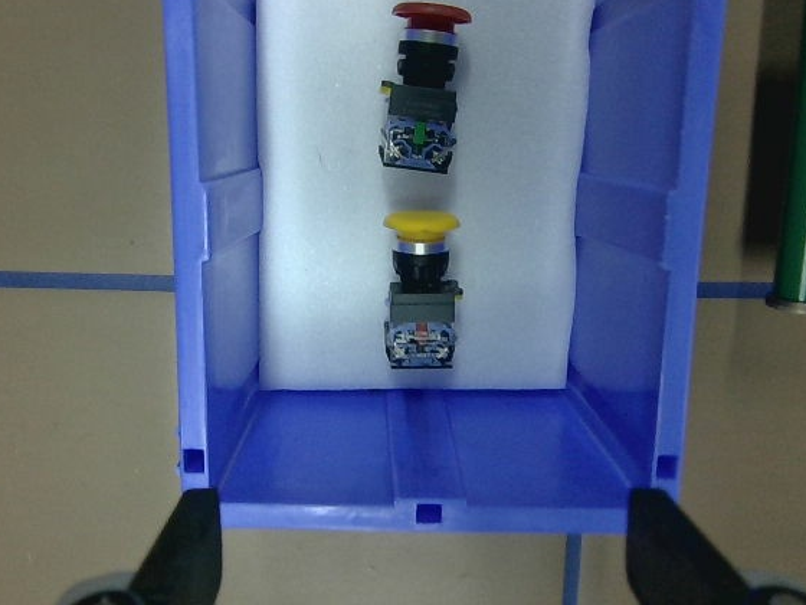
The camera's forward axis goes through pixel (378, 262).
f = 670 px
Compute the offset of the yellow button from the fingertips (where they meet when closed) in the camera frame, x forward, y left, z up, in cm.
[16.5, -0.7, 7.5]

